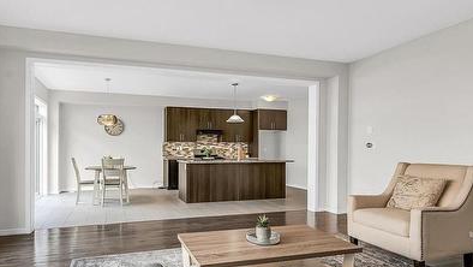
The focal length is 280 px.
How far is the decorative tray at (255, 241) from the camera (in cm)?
205.1
